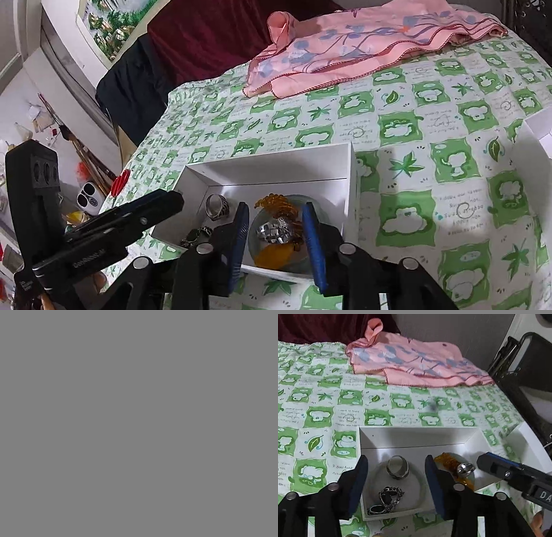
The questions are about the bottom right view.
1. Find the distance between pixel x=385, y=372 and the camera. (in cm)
28.9cm
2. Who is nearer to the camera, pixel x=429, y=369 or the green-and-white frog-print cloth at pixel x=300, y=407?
the green-and-white frog-print cloth at pixel x=300, y=407
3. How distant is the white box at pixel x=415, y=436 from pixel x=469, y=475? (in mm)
104mm
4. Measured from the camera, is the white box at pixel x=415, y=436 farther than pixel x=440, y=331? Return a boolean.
false
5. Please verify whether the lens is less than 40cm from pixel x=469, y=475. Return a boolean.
true
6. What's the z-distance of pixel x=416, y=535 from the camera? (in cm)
13.2cm
